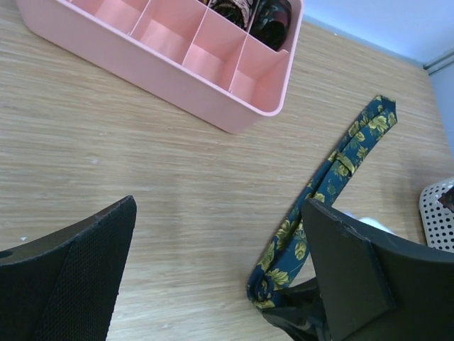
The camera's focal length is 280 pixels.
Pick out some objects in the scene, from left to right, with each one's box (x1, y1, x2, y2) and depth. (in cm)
pink plastic organizer box: [17, 0, 303, 133]; 38.0 cm
rolled dark necktie: [250, 0, 292, 50]; 37.2 cm
white perforated basket: [419, 177, 454, 252]; 49.5 cm

